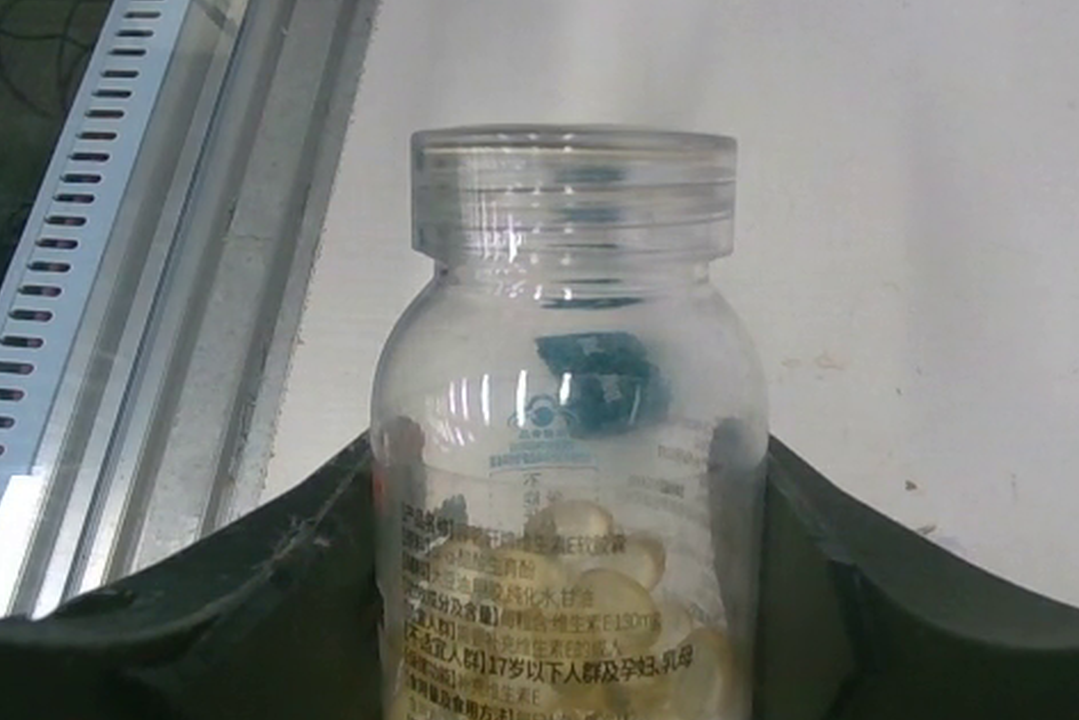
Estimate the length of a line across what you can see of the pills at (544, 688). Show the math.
Real span ~ 4.2 cm
Endpoints: (396, 688), (739, 688)
Apparent span = 739 - 396 = 343 px
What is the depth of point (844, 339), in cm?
33.6
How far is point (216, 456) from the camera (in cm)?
32.9
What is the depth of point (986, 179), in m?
0.361
